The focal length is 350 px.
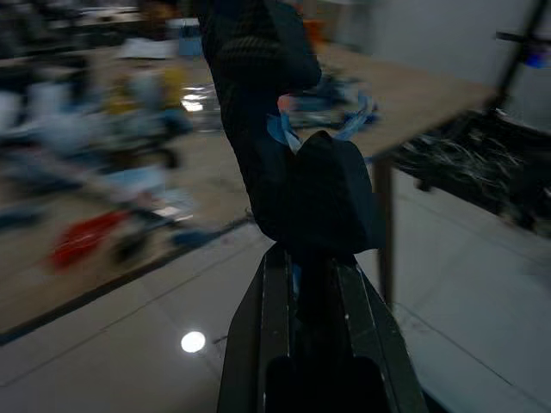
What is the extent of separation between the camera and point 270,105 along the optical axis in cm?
11.9

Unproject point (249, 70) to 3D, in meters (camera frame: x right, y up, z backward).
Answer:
(-0.009, 0.043, -0.112)

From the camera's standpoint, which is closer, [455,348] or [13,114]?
[13,114]

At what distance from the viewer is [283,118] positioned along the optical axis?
120 millimetres

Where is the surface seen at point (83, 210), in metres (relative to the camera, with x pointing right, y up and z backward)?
(-0.180, -0.005, -0.322)

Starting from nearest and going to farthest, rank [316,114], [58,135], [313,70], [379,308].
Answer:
[379,308] → [313,70] → [58,135] → [316,114]

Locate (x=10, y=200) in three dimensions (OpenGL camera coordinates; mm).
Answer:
(-252, 5, -328)

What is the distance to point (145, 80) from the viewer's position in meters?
0.438

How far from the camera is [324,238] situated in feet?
0.297

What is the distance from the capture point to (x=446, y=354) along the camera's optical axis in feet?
3.062

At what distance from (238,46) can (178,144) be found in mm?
329

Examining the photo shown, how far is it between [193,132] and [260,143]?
14.16 inches

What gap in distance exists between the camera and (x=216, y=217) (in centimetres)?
32.0

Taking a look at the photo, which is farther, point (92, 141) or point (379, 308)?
point (92, 141)

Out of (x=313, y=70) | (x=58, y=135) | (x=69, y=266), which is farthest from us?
(x=58, y=135)

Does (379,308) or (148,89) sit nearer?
(379,308)

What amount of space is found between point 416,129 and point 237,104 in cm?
41.3

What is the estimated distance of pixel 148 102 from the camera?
0.444 metres

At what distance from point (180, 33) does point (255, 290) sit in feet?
2.518

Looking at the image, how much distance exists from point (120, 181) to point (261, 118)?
27.6 centimetres

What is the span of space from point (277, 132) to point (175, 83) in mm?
389

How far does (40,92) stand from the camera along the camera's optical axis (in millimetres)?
440

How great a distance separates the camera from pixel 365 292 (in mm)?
80
